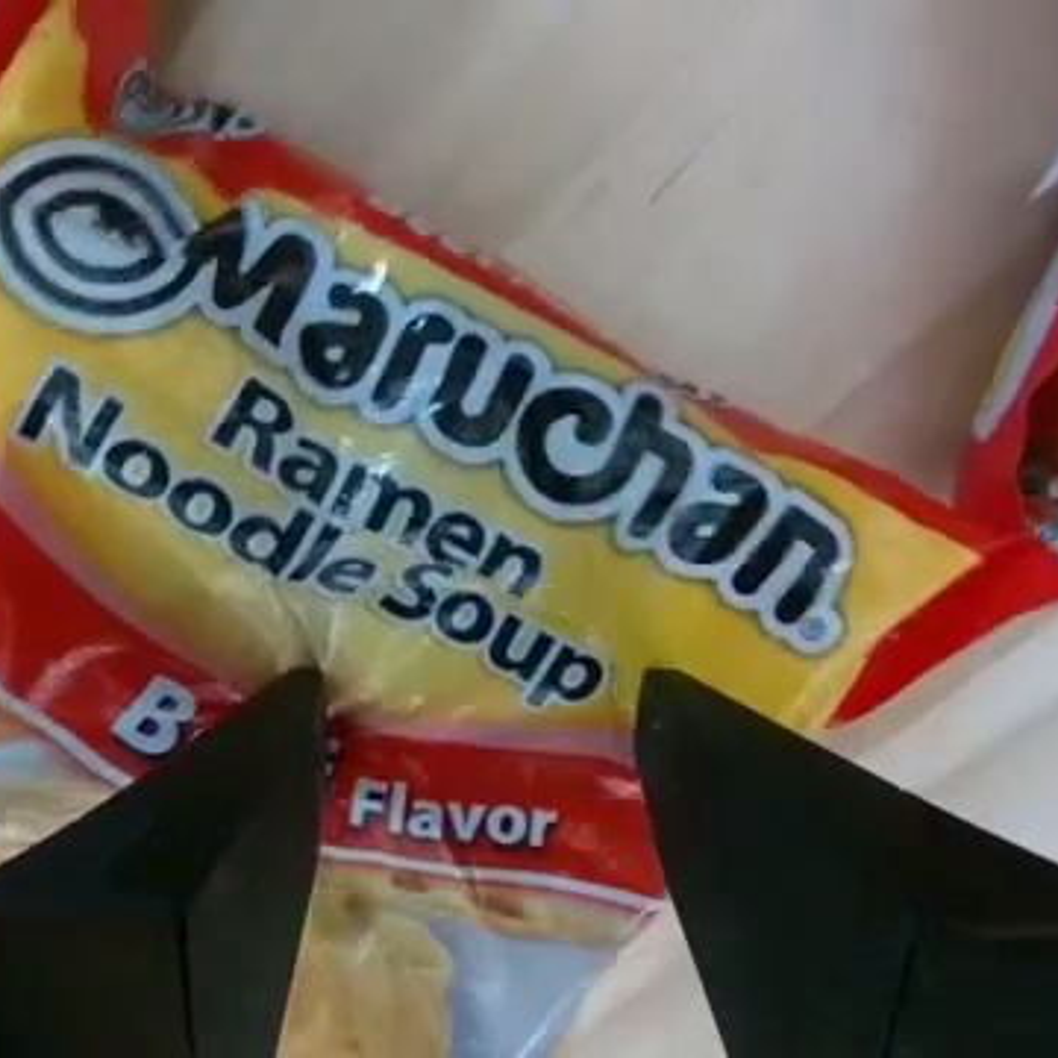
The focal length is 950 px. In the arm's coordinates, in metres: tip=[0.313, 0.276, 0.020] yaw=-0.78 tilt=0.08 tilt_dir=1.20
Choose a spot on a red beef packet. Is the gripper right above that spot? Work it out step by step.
Red beef packet: pixel (324, 559)
Where the gripper would land: (478, 703)
Offset right in the image ≈ -0.017 m
Offset up in the image ≈ 0.018 m
Image right, in the arm's axes = (cos(yaw), sin(yaw)) = (cos(-0.78), sin(-0.78)) = (0.711, -0.703)
Image up, in the arm's axes = (-sin(yaw), cos(yaw)) = (0.703, 0.711)
Move = offset right × image right + offset up × image up = -0.017 × (0.711, -0.703) + 0.018 × (0.703, 0.711) = (0.001, 0.025) m
Target = tip + move = (0.313, 0.276) + (0.001, 0.025) = (0.314, 0.301) m
Length of the move = √(0.001² + 0.025²) = 0.025 m
Lined up (within 0.02 m)? 0.025 ≥ 0.02, so no
